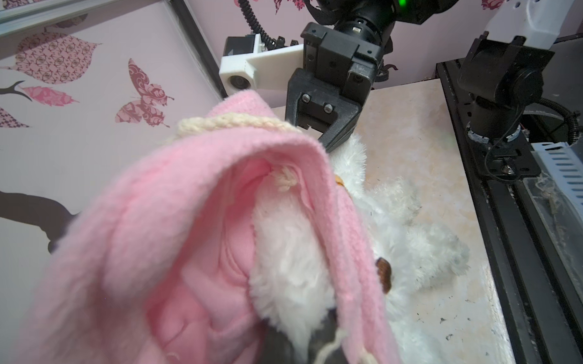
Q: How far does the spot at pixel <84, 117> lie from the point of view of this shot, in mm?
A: Close to 519 millimetres.
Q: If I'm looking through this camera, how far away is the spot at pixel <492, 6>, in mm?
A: I'd estimate 469 millimetres.
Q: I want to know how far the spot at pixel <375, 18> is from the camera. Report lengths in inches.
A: 7.6 inches, roughly.
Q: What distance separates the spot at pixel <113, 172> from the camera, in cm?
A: That's 56.7 centimetres.
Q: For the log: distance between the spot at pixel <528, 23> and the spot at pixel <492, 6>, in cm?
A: It's about 37.2 centimetres.
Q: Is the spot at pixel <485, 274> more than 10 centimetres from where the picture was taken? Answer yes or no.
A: yes
